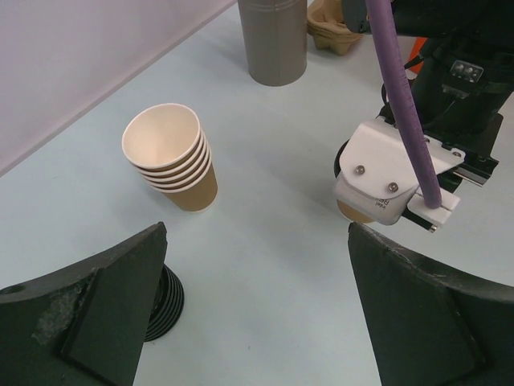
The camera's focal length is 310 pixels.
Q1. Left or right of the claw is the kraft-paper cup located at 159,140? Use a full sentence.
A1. To line up with the kraft-paper cup located at 159,140, the gripper must shift left.

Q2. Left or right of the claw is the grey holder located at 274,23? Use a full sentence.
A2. To line up with the grey holder located at 274,23, the gripper must shift right.

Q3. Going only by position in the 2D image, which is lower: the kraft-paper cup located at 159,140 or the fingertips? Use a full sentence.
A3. In the 2D image, the fingertips appear lower than the kraft-paper cup located at 159,140.

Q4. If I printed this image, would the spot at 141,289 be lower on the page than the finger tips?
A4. Yes.

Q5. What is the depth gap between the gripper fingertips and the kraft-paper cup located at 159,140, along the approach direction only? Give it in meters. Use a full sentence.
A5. Depth-wise, along the approach, the kraft-paper cup located at 159,140 lies in front of the fingers by 0.216 m.

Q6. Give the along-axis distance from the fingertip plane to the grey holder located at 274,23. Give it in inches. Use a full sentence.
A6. The grey holder located at 274,23 lies ahead of the gripper tips, along the gripper axis, by 15.3 in.

